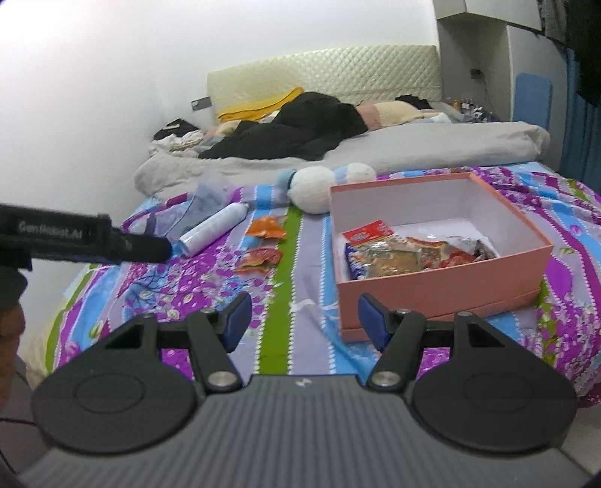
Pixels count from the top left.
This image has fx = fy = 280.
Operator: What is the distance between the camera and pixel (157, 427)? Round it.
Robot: Somewhere near 4 centimetres.
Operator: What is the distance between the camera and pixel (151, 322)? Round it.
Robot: Somewhere near 8 centimetres.
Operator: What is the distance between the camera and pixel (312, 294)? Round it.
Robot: Somewhere near 48 centimetres.
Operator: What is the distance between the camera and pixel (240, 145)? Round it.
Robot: Somewhere near 98 centimetres.
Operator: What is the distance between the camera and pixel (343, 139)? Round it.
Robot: Somewhere near 110 centimetres.
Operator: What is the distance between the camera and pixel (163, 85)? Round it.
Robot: Somewhere near 190 centimetres.
